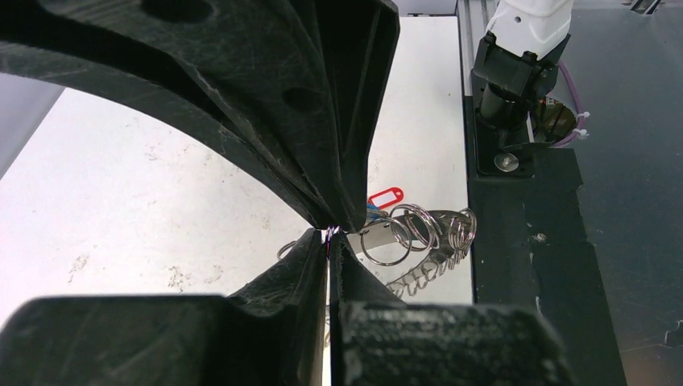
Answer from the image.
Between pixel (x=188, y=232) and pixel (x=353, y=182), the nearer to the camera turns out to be pixel (x=353, y=182).
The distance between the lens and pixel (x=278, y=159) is 95 mm.
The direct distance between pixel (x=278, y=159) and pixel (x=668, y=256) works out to 483 mm.
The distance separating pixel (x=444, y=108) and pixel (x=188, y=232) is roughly 406 mm.
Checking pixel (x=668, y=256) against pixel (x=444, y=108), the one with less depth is pixel (x=668, y=256).
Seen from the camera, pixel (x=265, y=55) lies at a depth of 56 mm.
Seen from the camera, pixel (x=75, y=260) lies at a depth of 457 mm.
